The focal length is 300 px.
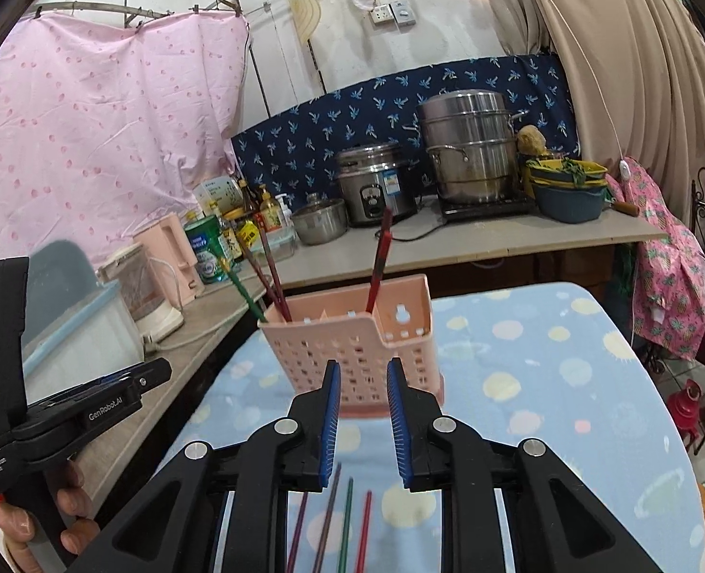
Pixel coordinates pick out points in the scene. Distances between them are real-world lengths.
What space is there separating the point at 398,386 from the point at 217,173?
1.334 meters

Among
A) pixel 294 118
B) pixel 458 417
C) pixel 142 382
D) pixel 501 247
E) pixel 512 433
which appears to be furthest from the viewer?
pixel 294 118

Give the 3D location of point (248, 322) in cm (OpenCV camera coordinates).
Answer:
(-25.8, 8.7, 70.2)

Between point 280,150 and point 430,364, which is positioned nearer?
point 430,364

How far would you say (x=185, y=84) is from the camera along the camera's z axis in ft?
2.709

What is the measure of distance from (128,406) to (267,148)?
4.191ft

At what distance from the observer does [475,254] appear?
1.955 ft

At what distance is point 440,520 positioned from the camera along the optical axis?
0.195m

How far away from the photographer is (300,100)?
3.705ft

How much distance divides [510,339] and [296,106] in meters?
1.158

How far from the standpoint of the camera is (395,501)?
8.97 inches

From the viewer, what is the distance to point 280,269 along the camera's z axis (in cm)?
83.0

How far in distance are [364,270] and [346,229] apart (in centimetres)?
37.9

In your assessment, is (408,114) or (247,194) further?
(247,194)

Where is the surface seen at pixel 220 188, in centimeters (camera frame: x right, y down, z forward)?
(-56.8, -42.3, 114.1)

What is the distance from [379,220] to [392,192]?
10.1cm

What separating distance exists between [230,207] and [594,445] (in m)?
1.339

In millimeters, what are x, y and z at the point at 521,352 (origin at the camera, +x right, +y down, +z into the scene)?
(227, 88, 346)

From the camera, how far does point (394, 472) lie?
10.14 inches

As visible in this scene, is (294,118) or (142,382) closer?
(142,382)

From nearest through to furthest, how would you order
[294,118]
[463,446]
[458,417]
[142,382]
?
1. [463,446]
2. [142,382]
3. [458,417]
4. [294,118]

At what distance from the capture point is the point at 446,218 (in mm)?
787

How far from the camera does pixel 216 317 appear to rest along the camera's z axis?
1.932 feet
